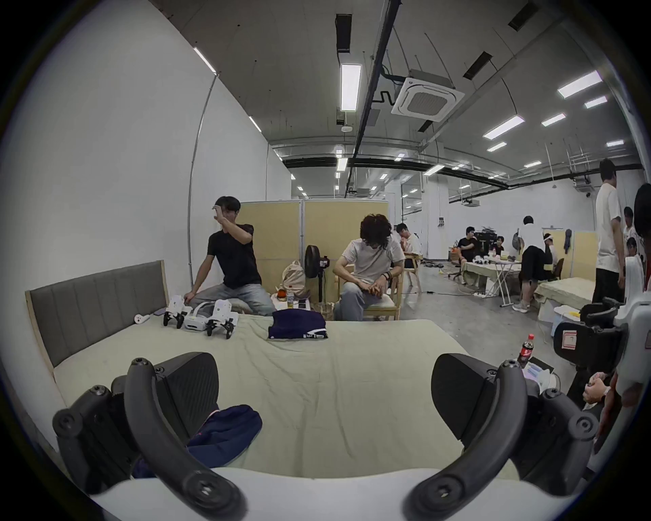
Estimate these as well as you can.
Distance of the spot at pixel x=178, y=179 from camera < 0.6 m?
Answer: No.
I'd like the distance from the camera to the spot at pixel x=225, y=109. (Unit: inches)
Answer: The camera is 70.7 in from the spot at pixel x=225, y=109.
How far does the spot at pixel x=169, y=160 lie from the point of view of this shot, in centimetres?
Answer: That's 115.1 cm.
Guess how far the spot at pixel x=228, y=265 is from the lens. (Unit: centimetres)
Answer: I'd say 142.1 cm.
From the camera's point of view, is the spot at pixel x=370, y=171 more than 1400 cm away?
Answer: No.
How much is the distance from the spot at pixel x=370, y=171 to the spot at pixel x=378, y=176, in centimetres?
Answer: Roughly 37.7 cm in a straight line.
